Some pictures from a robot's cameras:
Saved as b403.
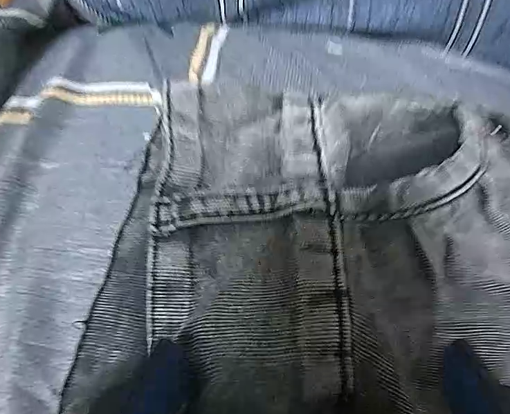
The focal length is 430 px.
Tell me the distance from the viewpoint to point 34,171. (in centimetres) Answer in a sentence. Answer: It's roughly 19.0 cm from the lens.
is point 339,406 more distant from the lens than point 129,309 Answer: Nope
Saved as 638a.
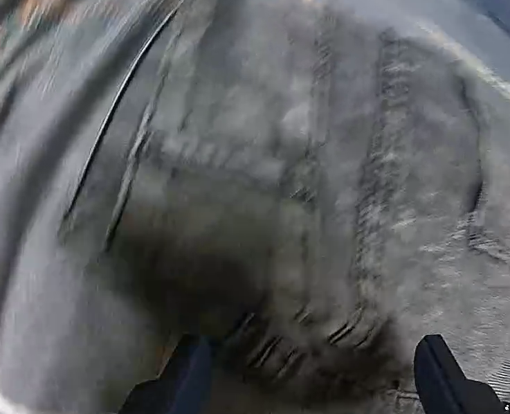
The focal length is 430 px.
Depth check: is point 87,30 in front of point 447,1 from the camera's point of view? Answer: Yep
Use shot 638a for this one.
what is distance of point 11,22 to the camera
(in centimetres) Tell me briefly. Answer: Roughly 19.1 cm.
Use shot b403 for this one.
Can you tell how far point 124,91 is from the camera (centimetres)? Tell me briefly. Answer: 22.2 cm from the camera.
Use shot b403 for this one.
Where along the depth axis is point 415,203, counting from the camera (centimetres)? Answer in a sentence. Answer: The camera is 17.5 cm from point 415,203.
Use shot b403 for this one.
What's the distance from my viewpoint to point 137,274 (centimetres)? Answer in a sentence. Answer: It's 16.5 cm away.
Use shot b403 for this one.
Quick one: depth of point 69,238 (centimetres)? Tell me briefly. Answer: Depth: 17.3 cm.
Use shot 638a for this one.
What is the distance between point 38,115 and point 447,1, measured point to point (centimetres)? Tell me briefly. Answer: Around 40.9 cm, point to point.
